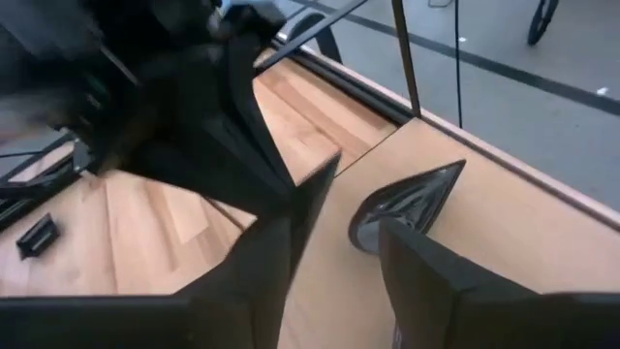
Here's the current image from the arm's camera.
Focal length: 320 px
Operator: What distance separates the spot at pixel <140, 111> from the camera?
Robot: about 3.9 inches
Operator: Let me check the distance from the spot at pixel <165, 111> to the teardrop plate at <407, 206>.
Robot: about 7.3 inches
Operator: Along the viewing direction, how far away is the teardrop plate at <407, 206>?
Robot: about 9.4 inches
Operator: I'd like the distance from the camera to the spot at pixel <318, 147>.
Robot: about 15.9 inches
